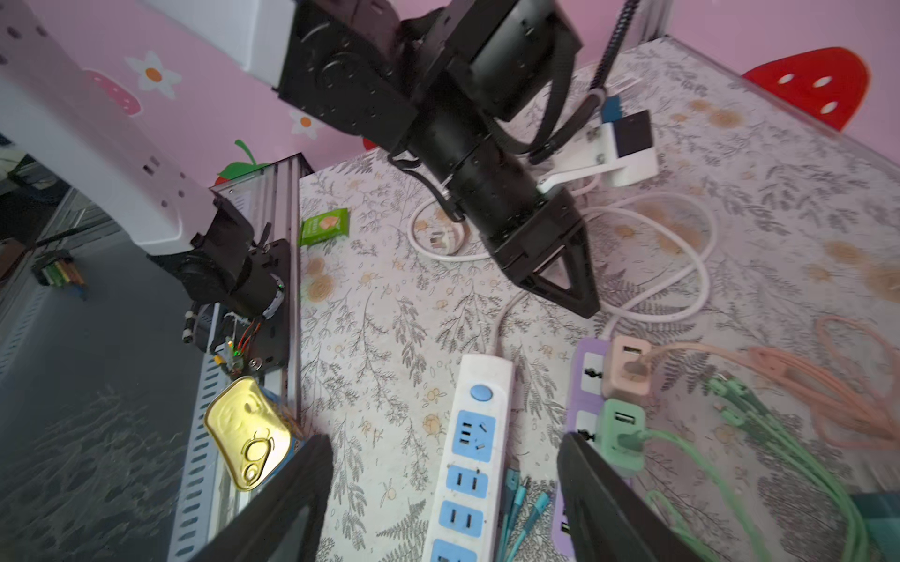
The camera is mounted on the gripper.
Suppose the green plug at 621,433 gets bumped rightward in the photo. Does that move it toward the centre?
no
In a horizontally flipped copy of this photo, is the white power strip at 475,438 to the right or left of the green plug at 621,433?
right
In a coordinate system for this image where y increases upward, would the loose white plug at 441,240 get a higher y value than the white power strip at 475,438?
yes
If fog creeps into the image from the bottom edge, which of the loose white plug at 441,240 or the green plug at 621,433 is swallowed first?
the green plug
Printed on a clear overhead transparency and flipped over, which side of the white power strip at 475,438 would the pink plug at 626,370 show up on, right or left?
left
Using a camera frame where z increases straight out from the lens, is the z value of the loose white plug at 441,240 larger than that of the pink plug at 626,370?
yes
